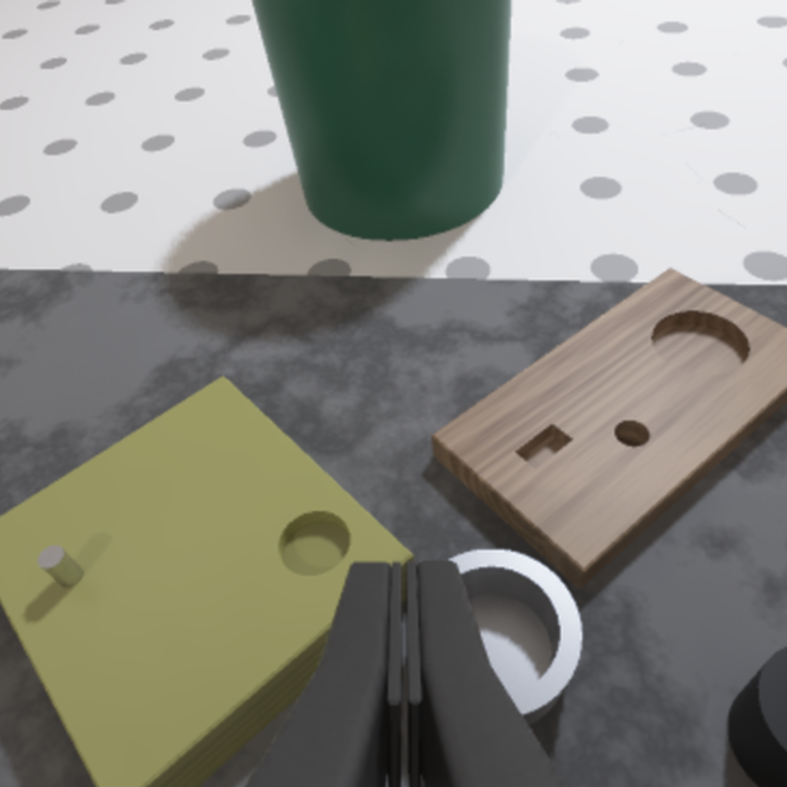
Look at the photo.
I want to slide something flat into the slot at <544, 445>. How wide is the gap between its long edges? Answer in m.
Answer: 0.007 m
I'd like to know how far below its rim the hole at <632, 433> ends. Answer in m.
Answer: 0.007 m
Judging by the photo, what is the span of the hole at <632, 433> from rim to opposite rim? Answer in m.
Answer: 0.008 m
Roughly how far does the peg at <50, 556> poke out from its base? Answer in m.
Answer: 0.009 m
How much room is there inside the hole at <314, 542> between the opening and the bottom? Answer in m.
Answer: 0.005 m
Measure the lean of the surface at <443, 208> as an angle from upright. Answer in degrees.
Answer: 2 degrees
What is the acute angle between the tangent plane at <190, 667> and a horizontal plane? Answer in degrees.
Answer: 0 degrees
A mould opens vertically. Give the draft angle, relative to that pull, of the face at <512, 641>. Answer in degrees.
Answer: 90 degrees
